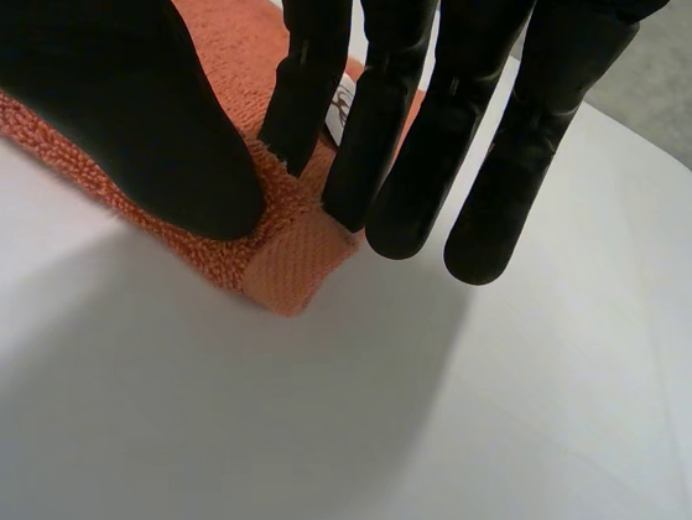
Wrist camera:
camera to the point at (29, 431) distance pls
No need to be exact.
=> ~0.09 m.
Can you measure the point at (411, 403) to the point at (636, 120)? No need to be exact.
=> ~0.57 m.
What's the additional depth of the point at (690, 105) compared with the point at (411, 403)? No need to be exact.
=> ~0.41 m.
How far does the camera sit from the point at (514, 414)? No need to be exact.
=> ~0.16 m.
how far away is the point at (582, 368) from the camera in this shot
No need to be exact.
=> ~0.18 m.
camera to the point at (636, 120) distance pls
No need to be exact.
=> ~0.57 m.
